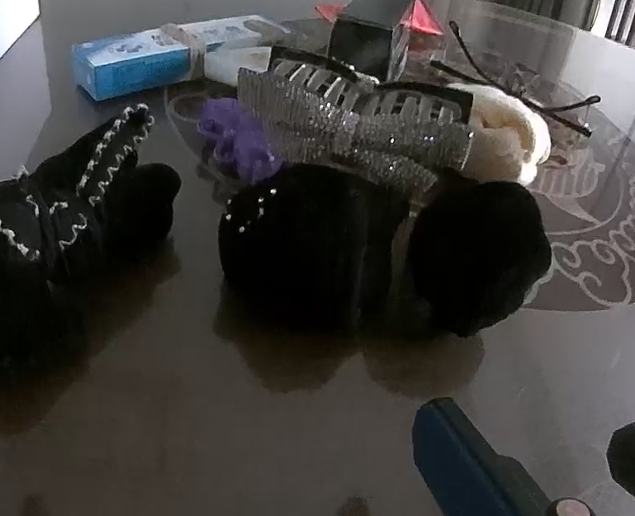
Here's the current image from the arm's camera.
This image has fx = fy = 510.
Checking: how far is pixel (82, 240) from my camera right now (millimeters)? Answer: Around 146 millimeters.
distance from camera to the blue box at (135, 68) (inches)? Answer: Roughly 11.1 inches from the viewpoint.
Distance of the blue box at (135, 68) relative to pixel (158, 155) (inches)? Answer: Close to 3.0 inches.
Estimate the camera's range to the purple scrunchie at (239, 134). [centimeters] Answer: Depth: 23.4 centimeters.
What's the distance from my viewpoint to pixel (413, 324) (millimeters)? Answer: Close to 198 millimeters.
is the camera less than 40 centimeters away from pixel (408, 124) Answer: Yes.
